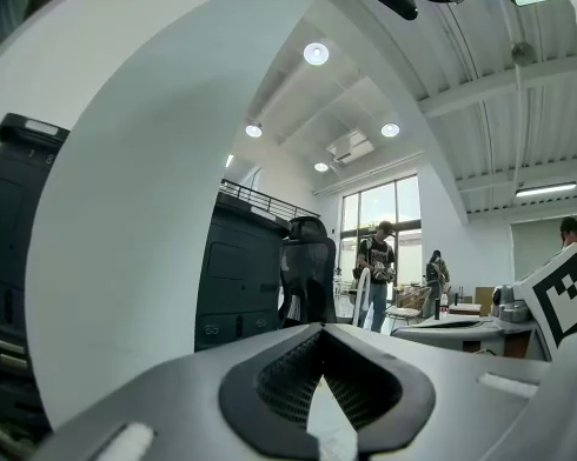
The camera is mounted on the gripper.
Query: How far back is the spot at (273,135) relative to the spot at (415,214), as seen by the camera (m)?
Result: Estimated 1.75 metres.
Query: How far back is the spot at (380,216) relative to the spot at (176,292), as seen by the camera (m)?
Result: Estimated 5.40 metres.
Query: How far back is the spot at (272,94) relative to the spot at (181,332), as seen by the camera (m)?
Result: Estimated 4.52 metres.
